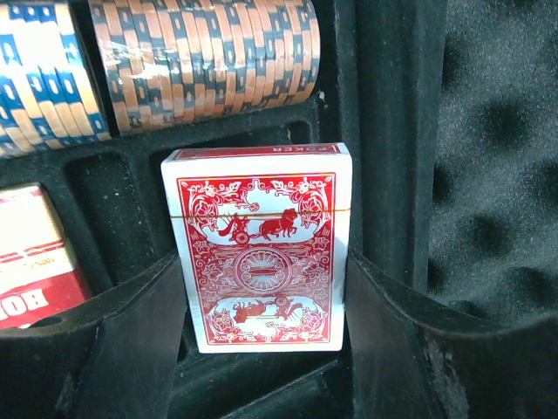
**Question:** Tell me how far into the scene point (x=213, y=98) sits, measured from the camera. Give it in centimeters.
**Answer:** 10.9 centimeters

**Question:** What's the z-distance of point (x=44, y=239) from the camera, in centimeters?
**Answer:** 11.5 centimeters

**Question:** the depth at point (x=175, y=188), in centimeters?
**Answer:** 11.8 centimeters

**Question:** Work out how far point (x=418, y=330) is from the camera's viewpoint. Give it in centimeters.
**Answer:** 6.5 centimeters

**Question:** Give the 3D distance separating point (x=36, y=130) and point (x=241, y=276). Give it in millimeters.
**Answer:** 81 millimeters

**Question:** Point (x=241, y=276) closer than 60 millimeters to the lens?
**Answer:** Nope

